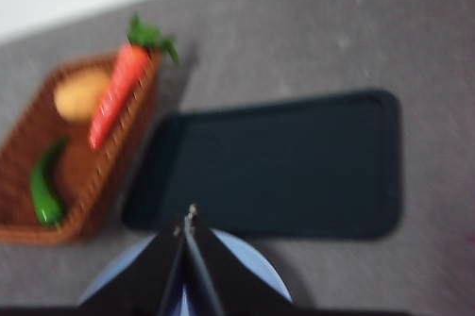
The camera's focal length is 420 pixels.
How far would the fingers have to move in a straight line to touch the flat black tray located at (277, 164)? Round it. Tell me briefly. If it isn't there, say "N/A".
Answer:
Measured from the fingertips, the flat black tray located at (277, 164) is 29 cm away.
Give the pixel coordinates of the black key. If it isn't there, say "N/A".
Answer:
N/A
